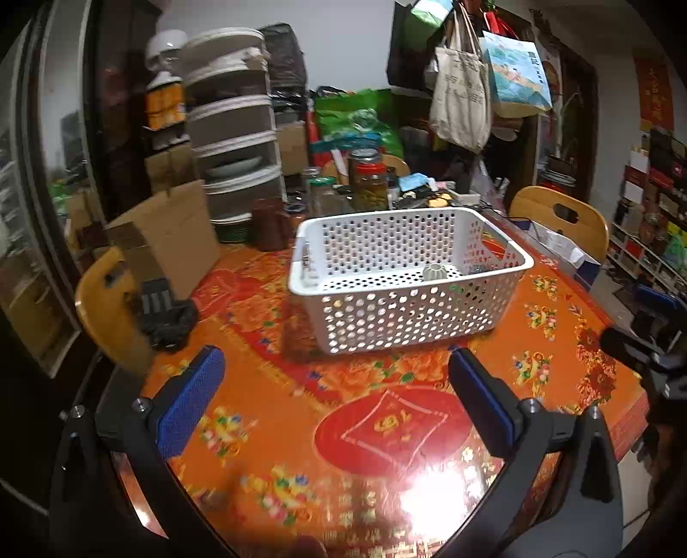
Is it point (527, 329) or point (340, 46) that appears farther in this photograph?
point (340, 46)

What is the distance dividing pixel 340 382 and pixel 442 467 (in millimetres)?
167

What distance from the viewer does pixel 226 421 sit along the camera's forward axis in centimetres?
26.8

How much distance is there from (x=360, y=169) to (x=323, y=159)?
0.508 metres

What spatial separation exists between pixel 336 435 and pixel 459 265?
1.239ft

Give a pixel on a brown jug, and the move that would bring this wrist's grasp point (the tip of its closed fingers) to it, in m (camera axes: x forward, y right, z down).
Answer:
(269, 225), offset (0.463, -0.156, -0.139)

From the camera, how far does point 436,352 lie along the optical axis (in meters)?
0.334

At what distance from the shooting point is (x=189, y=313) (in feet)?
1.325

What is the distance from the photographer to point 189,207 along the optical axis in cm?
48.5

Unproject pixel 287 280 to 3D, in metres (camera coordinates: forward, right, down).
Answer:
(0.515, -0.097, 0.019)

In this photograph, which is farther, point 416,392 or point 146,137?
point 146,137

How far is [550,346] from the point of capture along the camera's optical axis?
295mm

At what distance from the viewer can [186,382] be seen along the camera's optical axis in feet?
0.259

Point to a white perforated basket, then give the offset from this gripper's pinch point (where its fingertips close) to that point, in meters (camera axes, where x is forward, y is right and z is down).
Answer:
[408, 317], offset (0.161, 0.083, 0.019)

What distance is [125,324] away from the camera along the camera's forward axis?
18.66 inches

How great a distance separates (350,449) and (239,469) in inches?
4.93

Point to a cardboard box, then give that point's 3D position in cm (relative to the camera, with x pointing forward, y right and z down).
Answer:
[171, 240], at (43.1, -31.4, -5.9)

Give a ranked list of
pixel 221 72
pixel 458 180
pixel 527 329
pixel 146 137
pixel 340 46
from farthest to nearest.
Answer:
pixel 340 46
pixel 146 137
pixel 458 180
pixel 221 72
pixel 527 329

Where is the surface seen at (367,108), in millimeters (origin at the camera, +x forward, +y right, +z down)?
(1019, 140, -726)

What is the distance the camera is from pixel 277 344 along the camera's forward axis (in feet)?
1.233
